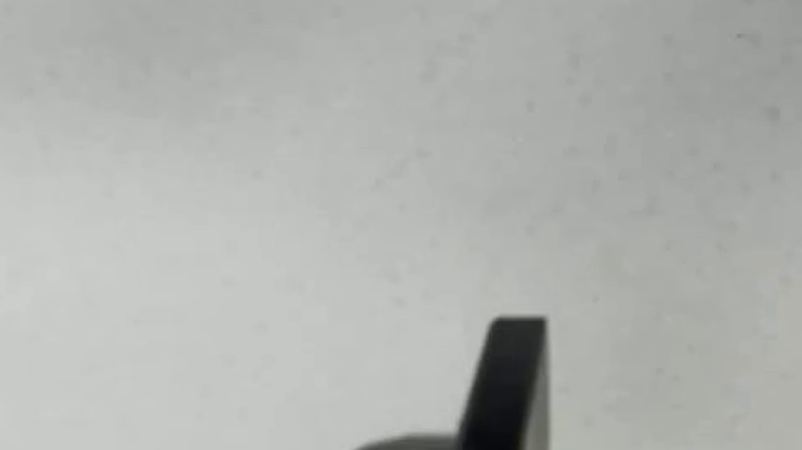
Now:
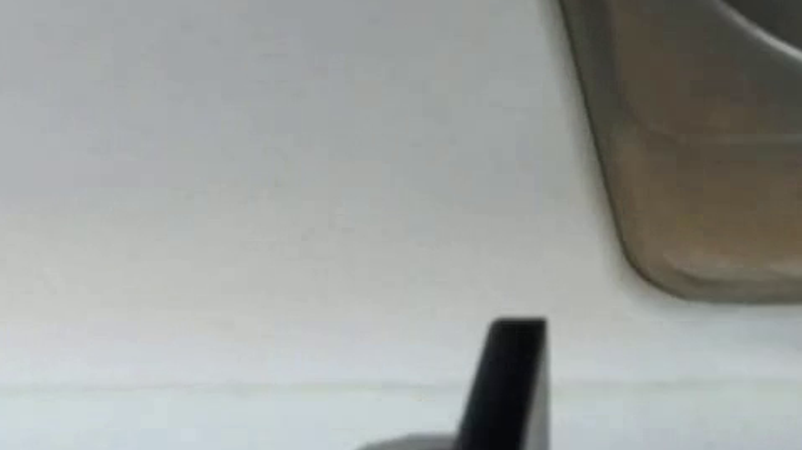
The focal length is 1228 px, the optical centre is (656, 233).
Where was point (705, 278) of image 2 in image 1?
out of view
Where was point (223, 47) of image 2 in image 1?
out of view
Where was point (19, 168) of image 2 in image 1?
out of view
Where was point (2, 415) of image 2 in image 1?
out of view
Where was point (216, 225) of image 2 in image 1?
out of view
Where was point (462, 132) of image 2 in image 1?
out of view
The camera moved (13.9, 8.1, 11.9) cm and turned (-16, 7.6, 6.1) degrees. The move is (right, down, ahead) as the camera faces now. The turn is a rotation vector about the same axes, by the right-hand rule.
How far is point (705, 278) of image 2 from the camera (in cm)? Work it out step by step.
Match in image 1: out of view, so can't triangulate
Depth ≈ 49.2 cm
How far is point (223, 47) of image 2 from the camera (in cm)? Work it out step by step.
Match in image 1: out of view, so can't triangulate
Depth ≈ 40.3 cm
